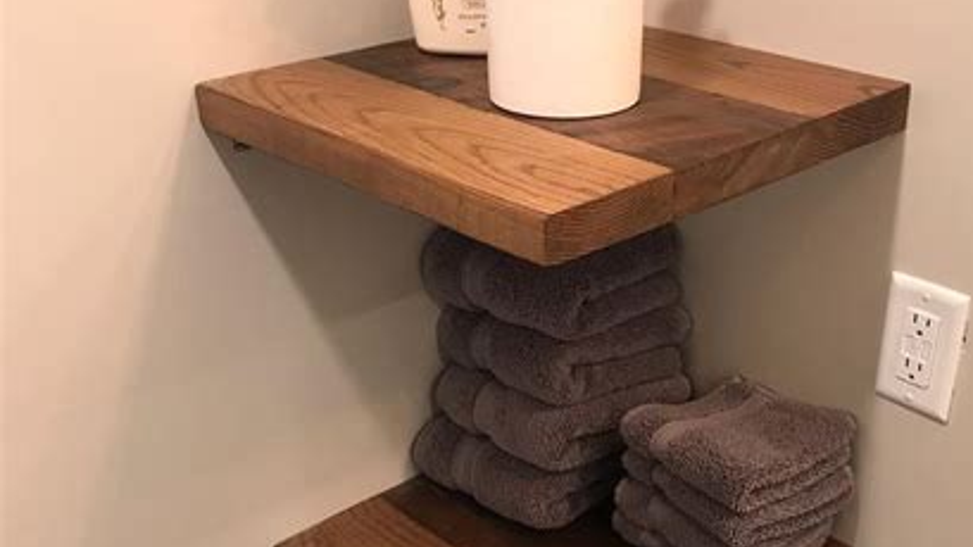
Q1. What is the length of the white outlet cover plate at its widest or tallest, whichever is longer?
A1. Around 94 mm long.

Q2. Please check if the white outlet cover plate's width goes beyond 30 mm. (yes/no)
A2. Yes.

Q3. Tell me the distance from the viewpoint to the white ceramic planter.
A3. It's roughly 1163 mm from the lens.

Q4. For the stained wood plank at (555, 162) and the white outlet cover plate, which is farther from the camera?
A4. I'd go with the white outlet cover plate.

